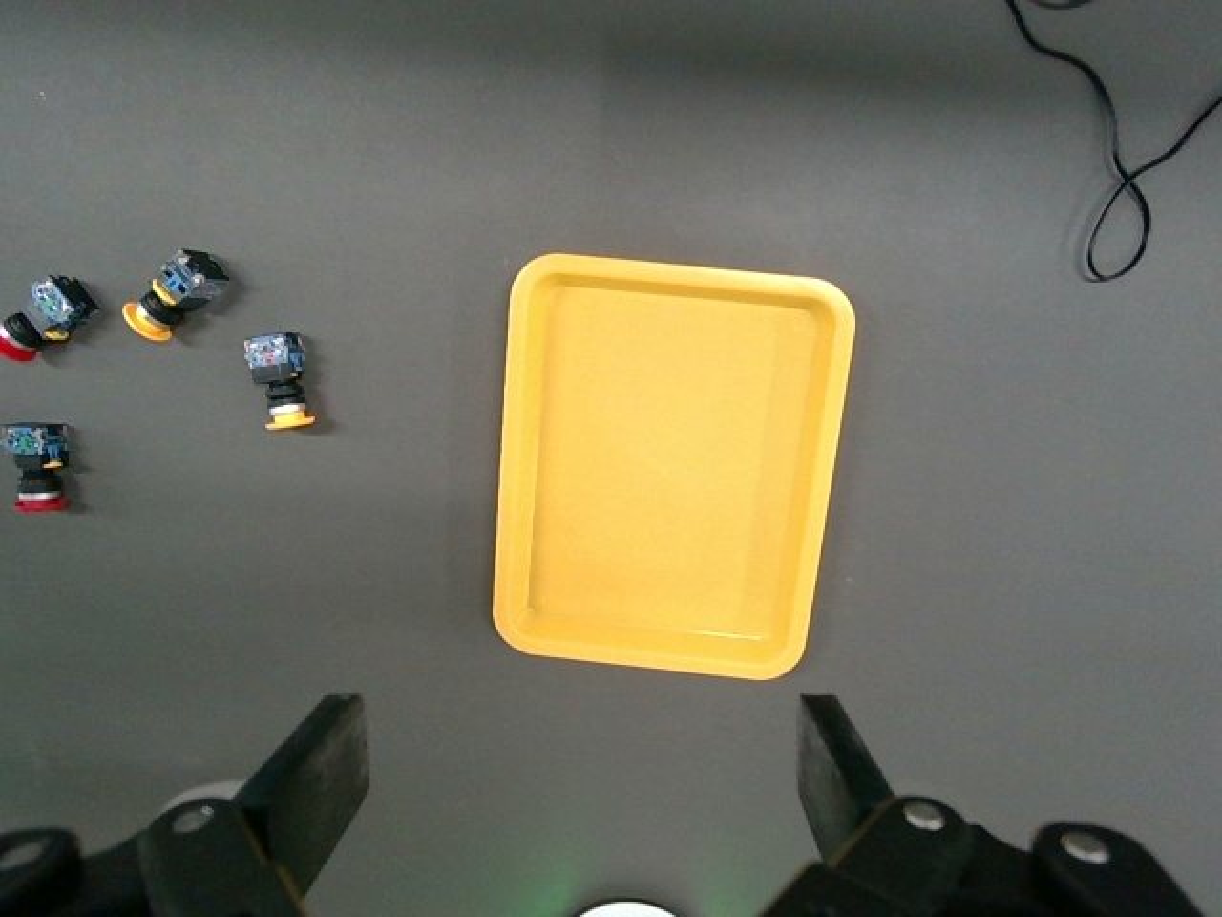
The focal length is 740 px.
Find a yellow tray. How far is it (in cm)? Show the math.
Location: (676, 392)
Edge pixels: (645, 665), (687, 266)
Span in pixels = sqrt((687 - 645)^2 + (665 - 266)^2) = 401 px
Actual span ≈ 33.5 cm
Depth = focal length * actual span / span in pixels = 740 * 33.5 / 401 = 61.8 cm
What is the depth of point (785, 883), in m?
0.699
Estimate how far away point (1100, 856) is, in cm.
9.3
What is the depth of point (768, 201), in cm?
57.4
